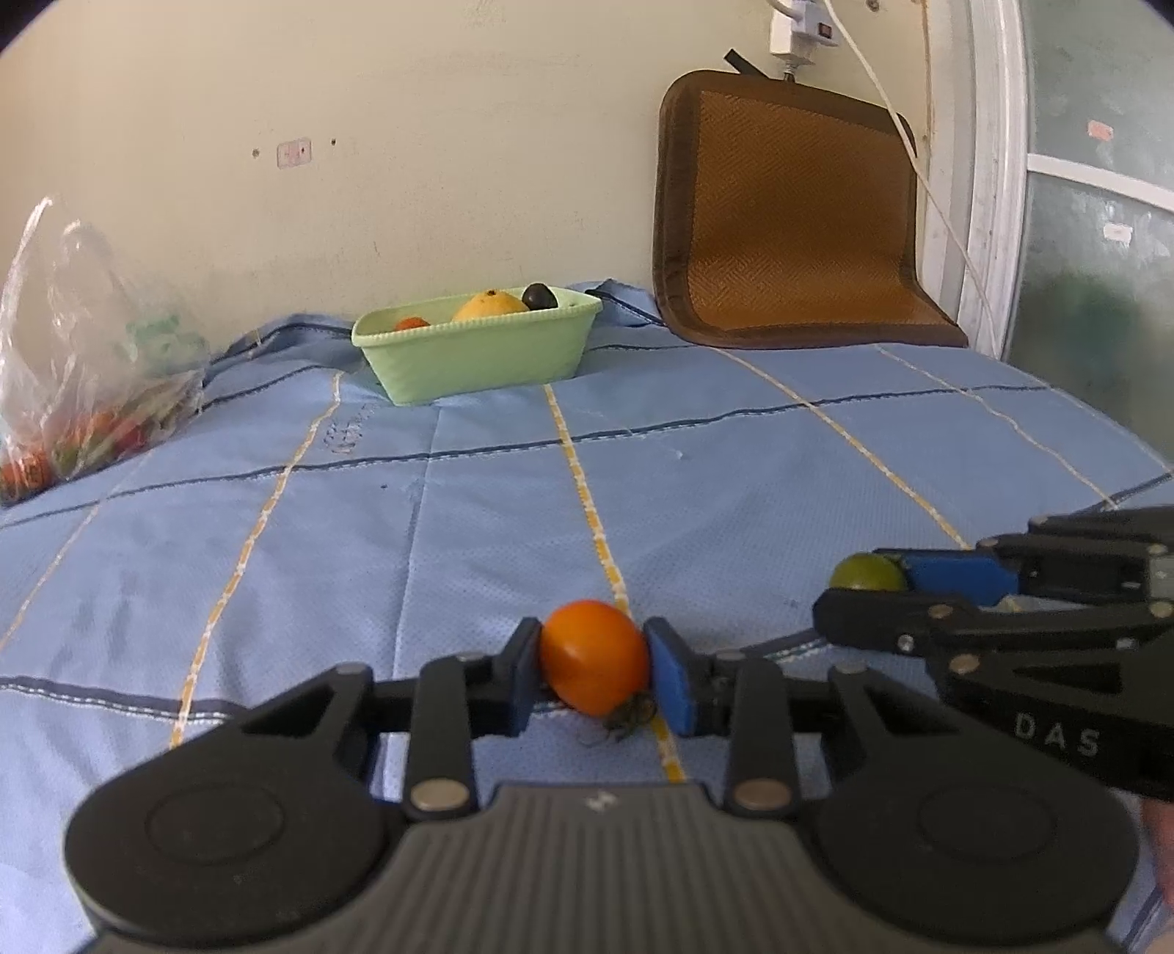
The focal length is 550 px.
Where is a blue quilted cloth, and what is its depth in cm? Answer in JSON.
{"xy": [315, 525], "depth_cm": 22.3}
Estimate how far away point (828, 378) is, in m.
0.368
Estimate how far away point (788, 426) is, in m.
0.296
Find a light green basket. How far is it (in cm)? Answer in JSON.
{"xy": [442, 359], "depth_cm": 32.3}
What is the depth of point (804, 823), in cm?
5.4
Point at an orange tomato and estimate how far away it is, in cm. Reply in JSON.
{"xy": [593, 654], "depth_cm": 13.2}
